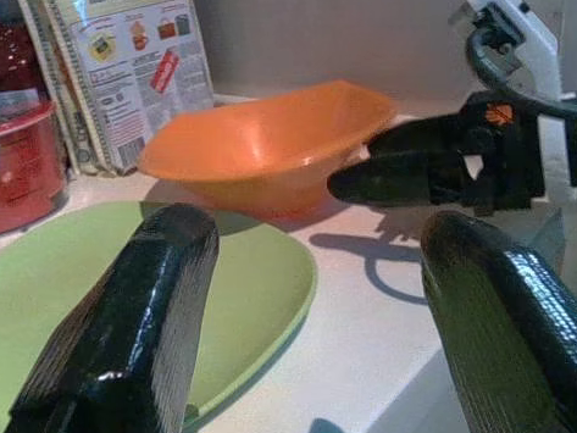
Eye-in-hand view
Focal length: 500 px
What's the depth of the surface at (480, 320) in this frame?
about 7.8 cm
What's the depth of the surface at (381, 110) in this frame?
about 36.2 cm
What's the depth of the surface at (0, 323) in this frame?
about 27.3 cm
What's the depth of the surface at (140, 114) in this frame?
about 45.9 cm
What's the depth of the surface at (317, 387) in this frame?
about 21.0 cm
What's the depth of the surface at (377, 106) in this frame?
about 37.1 cm
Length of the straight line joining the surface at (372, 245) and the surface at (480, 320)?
about 21.6 cm
